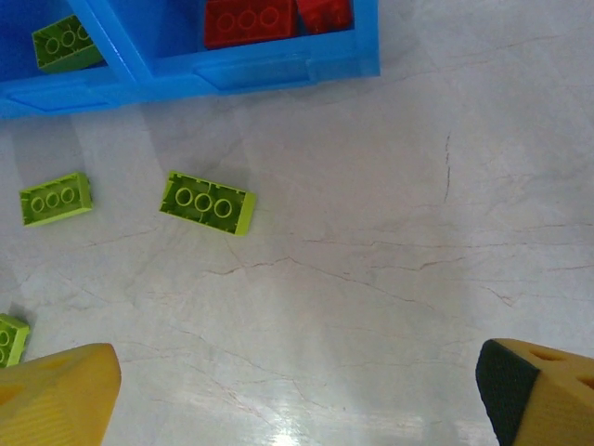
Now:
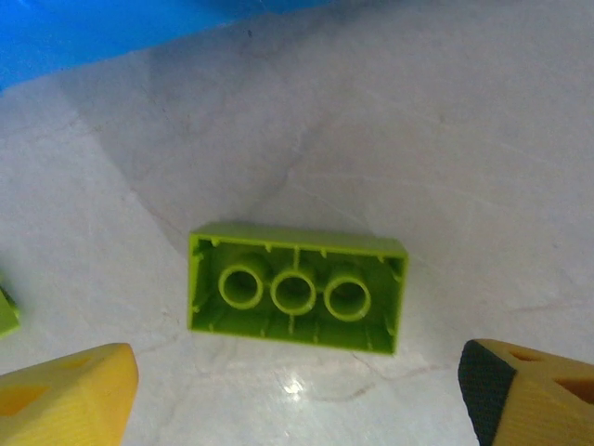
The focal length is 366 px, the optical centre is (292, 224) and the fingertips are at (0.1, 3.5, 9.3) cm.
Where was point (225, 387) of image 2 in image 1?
[171, 259]
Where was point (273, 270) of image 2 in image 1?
[198, 192]
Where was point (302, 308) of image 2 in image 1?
[205, 209]
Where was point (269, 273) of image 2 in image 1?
[196, 193]
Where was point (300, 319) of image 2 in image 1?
[204, 213]
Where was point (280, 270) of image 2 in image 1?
[201, 192]
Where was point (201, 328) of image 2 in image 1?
[164, 211]
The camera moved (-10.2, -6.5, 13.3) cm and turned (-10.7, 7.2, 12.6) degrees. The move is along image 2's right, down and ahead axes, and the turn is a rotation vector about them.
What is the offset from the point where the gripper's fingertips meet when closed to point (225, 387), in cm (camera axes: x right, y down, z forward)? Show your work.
Same point in image 1: (171, 259)
Lens distortion: small
Corrected for the turn = (171, 259) rotated by (10.7, -7.2, -12.6) degrees = (122, 223)
Parallax in y = 223 - 387 = -164 px
Pixels from centre = 223 - 224 = -1 px
Depth = (focal length * move down - pixels from centre * move ahead) / parallax = (366 * (-6.5) - (-1) * 13.3) / (-164) = (-2379 - (-13.3)) / (-164) = -2365.7 / (-164) = 14.4 cm
Right of the camera = (x - centre x) * depth / focal length = (225 - 292) * 14.4 / 366 = -2.6 cm
Down from the camera = (y - centre y) * depth / focal length = (387 - 224) * 14.4 / 366 = 6.4 cm
From the fingertips = (right, down, depth) - fingertips = (-2.6, 6.4, 14.4) - (0.1, 3.5, 9.3) = (-2.7, 2.9, 5.1) cm
Is that point where the fingertips would close? no
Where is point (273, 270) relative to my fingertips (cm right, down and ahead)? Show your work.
Same point in image 1: (198, 192)
Lens distortion: small
Corrected for the turn = (198, 192) rotated by (10.7, -7.2, -12.6) degrees = (131, 147)
Parallax in x = 131 - 273 = -142 px
Pixels from centre = 131 - 292 = -161 px
Depth = (focal length * move right - pixels from centre * move ahead) / parallax = (366 * (-10.2) - (-161) * 13.3) / (-142) = (-3733.2 - (-2141.3)) / (-142) = -1591.9 / (-142) = 11.2 cm
Right of the camera = (x - centre x) * depth / focal length = (273 - 292) * 11.2 / 366 = -0.6 cm
Down from the camera = (y - centre y) * depth / focal length = (270 - 224) * 11.2 / 366 = 1.4 cm
From the fingertips = (right, down, depth) - fingertips = (-0.6, 1.4, 11.2) - (0.1, 3.5, 9.3) = (-0.7, -2.1, 1.9) cm
Is that point where the fingertips would close? no
